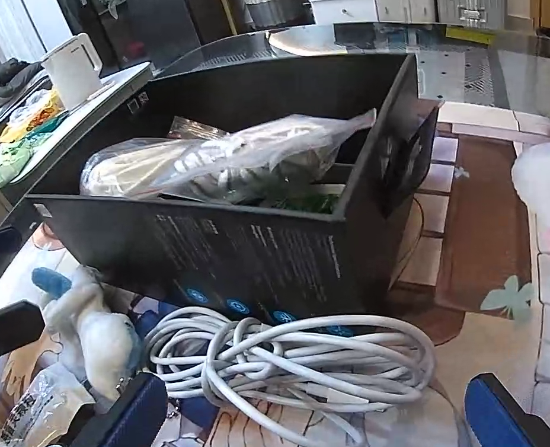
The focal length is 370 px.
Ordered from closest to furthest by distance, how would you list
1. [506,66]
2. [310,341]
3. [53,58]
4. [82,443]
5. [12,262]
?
[82,443], [310,341], [12,262], [506,66], [53,58]

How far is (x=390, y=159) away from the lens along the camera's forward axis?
0.390 ft

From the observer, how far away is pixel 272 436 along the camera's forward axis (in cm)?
11.9

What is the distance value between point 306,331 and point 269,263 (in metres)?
0.024

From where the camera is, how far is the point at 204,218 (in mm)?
106

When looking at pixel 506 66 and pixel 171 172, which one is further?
pixel 506 66

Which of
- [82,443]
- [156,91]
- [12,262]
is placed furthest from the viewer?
[12,262]

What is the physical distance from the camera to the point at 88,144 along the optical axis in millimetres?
197

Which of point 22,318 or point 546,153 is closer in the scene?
point 22,318

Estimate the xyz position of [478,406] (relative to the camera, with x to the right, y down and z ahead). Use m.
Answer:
(0.059, 0.052, 0.084)

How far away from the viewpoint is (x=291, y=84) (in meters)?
0.194

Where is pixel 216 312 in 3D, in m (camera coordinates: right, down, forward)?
(-0.026, 0.038, 0.155)

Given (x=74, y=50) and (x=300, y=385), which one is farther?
(x=74, y=50)

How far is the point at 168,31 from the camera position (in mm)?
2136

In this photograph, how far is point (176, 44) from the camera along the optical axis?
2.193 m

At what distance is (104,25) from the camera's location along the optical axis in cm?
232.1

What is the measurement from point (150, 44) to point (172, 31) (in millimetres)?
254

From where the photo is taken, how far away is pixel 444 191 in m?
0.185

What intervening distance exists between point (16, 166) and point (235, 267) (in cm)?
94.9

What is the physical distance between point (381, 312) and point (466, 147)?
0.444 ft

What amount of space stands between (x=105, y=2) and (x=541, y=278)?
118.86 inches

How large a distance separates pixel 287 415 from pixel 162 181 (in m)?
0.097

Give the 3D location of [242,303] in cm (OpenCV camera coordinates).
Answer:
(-1.3, 3.1, 13.9)
